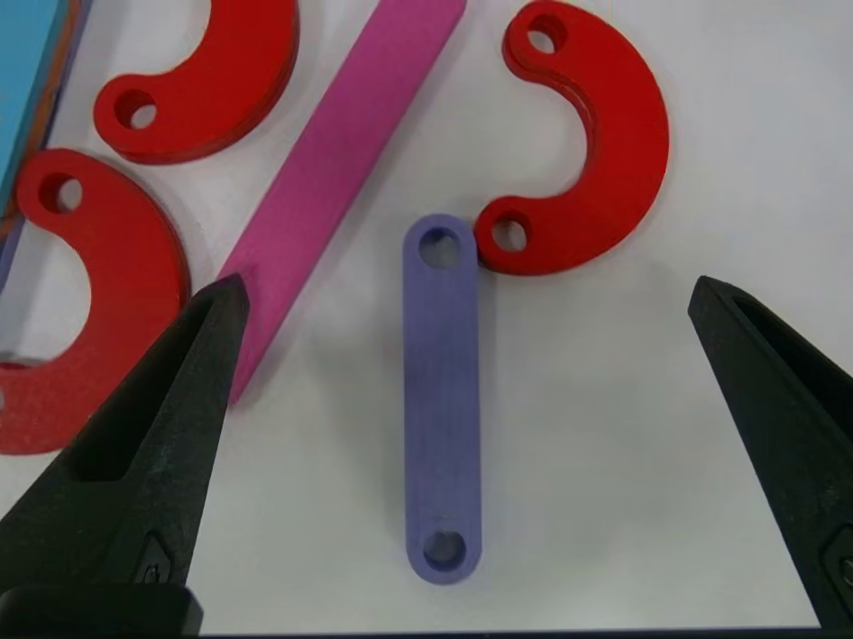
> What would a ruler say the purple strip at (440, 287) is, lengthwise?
Looks like 8.6 cm.
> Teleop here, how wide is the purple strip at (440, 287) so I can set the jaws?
It's about 1.7 cm across.
